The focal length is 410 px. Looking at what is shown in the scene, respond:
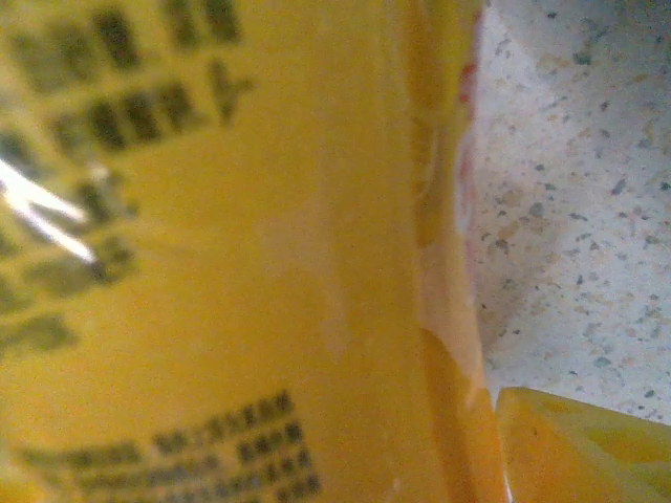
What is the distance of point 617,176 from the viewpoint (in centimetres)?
7.8

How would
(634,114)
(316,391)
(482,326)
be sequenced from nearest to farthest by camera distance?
(316,391) → (634,114) → (482,326)

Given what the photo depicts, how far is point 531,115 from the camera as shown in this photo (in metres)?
0.07

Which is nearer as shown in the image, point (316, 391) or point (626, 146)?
point (316, 391)

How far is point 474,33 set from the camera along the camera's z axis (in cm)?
6.7

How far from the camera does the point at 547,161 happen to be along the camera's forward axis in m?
0.08

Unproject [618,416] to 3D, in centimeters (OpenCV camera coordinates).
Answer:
(5.0, 2.9, 7.3)

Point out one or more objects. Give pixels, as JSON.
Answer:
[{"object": "orange-labelled bottle", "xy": [241, 262]}]

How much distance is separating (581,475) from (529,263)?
41 mm

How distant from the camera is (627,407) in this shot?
0.342 feet

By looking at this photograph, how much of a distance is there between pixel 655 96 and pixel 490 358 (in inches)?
2.46

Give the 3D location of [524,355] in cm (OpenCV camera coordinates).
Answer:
(4.5, 2.4, 9.8)

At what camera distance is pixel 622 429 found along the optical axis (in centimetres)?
7.0

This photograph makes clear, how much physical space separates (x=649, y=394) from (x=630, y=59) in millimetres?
81

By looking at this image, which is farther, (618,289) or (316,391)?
(618,289)

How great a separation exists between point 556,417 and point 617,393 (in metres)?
0.04

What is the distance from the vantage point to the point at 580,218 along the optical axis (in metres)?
0.08

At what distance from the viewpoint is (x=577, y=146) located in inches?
3.00
